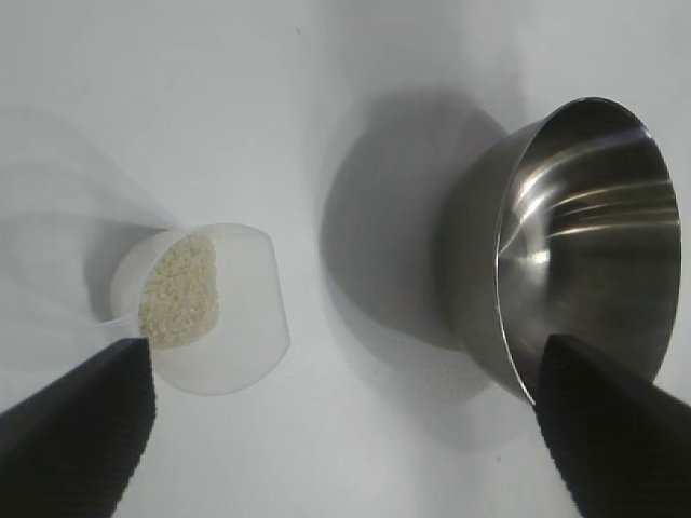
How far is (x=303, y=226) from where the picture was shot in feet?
1.186

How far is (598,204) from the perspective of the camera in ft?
1.439

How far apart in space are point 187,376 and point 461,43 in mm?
333

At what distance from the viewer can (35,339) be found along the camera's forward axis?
272 mm

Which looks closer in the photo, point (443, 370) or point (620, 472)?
point (620, 472)

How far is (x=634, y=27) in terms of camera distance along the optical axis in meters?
0.580

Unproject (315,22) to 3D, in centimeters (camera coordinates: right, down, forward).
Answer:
(-2.4, -14.5, 36.5)

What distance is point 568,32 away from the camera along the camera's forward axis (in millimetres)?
511

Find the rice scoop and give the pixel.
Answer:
[212,313]

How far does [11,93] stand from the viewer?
0.265 meters

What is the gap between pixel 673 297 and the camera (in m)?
0.412

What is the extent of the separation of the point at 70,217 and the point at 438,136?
0.266 m

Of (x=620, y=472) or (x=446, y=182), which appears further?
(x=446, y=182)

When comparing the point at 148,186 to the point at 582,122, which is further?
the point at 582,122

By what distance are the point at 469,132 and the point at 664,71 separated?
315 millimetres

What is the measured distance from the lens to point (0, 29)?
26.2 cm

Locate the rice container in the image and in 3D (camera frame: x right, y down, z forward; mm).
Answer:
[583,243], at (187, -1, 453)

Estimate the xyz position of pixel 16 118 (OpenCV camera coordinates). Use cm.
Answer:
(-15.9, -6.0, 26.6)

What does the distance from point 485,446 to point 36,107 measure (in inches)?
15.86
